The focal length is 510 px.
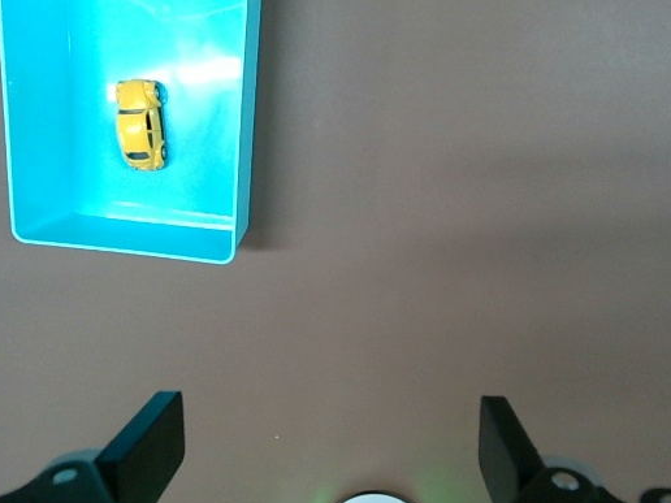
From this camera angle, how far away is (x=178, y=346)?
693mm

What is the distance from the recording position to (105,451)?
12.2 cm

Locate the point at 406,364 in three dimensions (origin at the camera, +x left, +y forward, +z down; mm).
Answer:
(-96, 680, 152)

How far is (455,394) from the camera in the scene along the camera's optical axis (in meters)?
0.687

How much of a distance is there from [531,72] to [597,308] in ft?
1.037

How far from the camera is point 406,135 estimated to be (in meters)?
0.600

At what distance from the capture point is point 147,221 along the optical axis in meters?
0.650

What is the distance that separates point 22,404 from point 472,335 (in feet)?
2.064

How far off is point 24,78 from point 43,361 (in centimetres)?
38.0

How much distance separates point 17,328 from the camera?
0.699 m

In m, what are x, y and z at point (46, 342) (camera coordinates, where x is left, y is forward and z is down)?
(0.390, 0.703, 0.123)

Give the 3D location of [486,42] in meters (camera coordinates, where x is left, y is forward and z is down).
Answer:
(-0.176, 0.566, -0.243)

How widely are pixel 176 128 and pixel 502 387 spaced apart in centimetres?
54.2

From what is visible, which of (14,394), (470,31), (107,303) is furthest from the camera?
(14,394)

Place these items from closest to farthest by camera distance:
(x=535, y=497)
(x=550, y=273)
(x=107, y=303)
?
(x=535, y=497) < (x=550, y=273) < (x=107, y=303)

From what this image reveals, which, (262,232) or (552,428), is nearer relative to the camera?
(262,232)

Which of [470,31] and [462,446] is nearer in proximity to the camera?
[470,31]

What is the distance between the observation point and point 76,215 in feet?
2.121

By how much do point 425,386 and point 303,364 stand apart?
0.169m

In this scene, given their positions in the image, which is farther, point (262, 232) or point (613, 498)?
point (262, 232)

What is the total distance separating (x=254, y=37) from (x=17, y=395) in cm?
58.7

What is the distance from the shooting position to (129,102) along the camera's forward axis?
1.894 feet

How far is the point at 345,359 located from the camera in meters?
0.683
